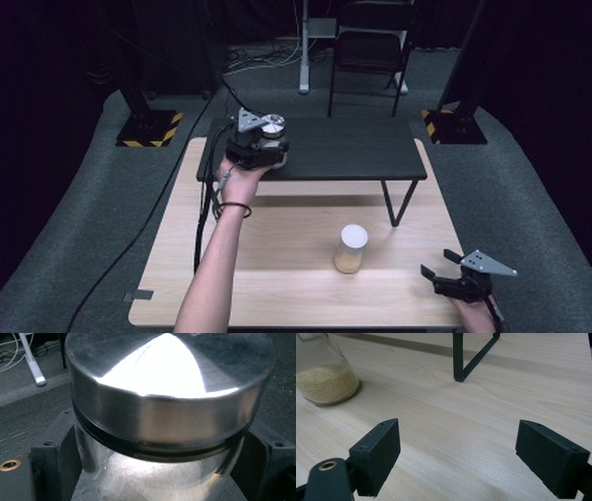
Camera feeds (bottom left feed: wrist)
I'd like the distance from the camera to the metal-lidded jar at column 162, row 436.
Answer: Roughly 5.5 centimetres
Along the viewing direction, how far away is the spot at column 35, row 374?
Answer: Roughly 170.0 centimetres
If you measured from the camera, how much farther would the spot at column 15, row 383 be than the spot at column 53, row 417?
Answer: Roughly 122.2 centimetres
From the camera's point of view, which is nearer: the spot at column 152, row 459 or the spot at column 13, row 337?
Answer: The spot at column 152, row 459
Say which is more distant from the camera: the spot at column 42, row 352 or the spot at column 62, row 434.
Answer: The spot at column 42, row 352
